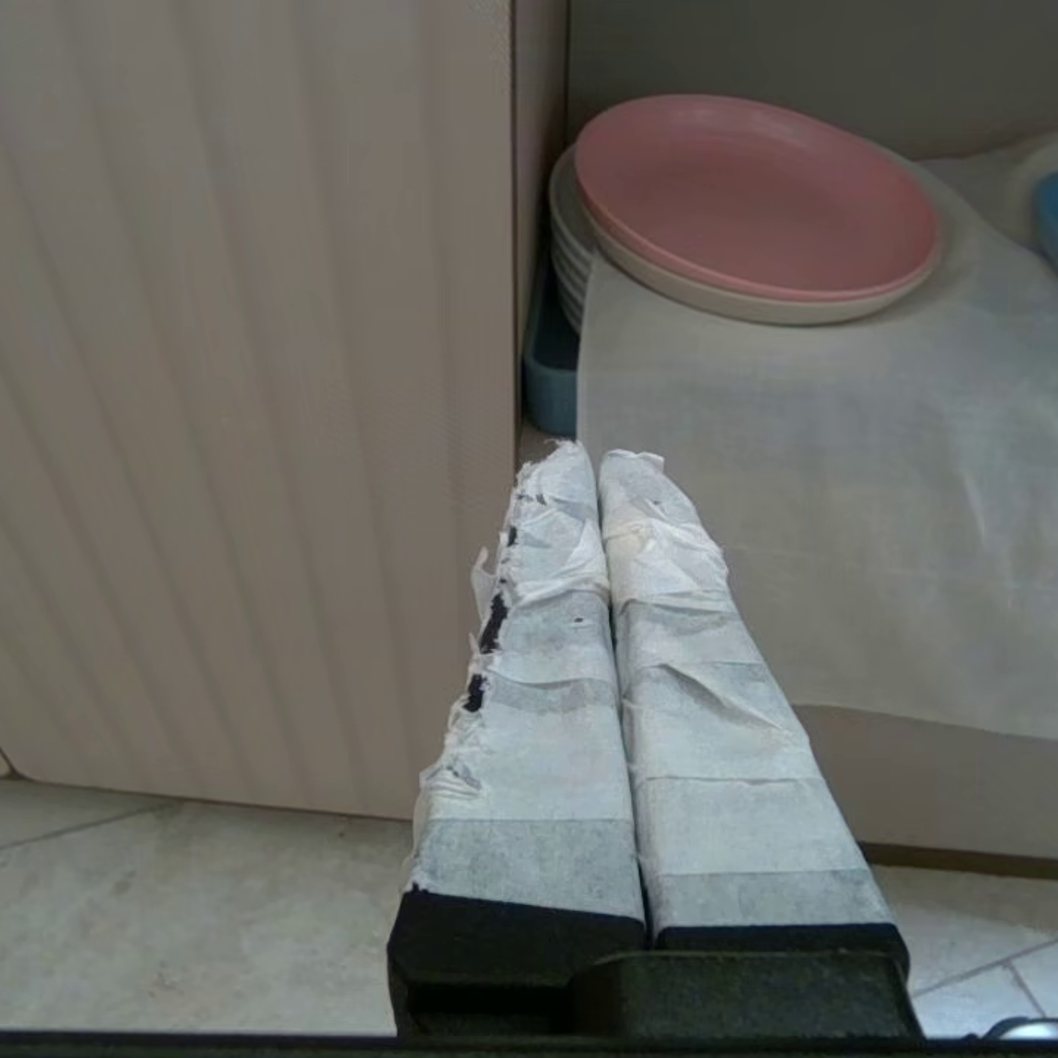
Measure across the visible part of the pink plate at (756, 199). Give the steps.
Physical span ≈ 19.4 cm
Opposite edges: (576, 158), (936, 241)
Span in pixels = √((936 - 576)² + (241 - 158)²) = 369 px
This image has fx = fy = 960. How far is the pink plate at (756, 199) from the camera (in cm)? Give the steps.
Distance from the camera = focal length × physical span / span in pixels = 960 × 19.4 / 369 = 50.5 cm
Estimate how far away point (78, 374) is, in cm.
46.1
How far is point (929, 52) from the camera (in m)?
0.67
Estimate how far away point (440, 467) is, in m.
0.48
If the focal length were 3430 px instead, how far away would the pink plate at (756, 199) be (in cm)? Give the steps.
Distance from the camera = focal length × physical span / span in pixels = 3430 × 19.4 / 369 = 180.3 cm
